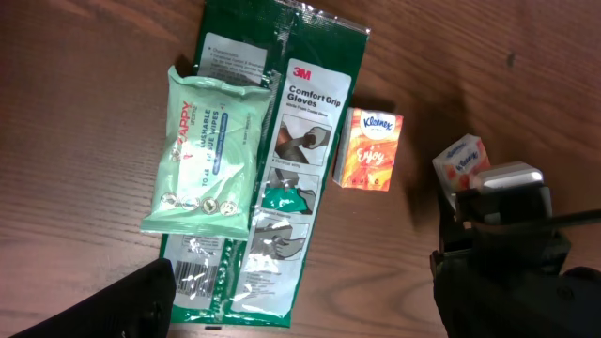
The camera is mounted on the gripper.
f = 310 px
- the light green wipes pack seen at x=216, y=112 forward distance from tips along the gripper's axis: 151 millimetres.
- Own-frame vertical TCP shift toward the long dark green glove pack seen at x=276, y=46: Up.
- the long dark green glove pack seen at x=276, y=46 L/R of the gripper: Left.
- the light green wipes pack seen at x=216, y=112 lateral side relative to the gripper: Left.
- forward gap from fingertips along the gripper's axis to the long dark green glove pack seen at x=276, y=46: 198 millimetres.
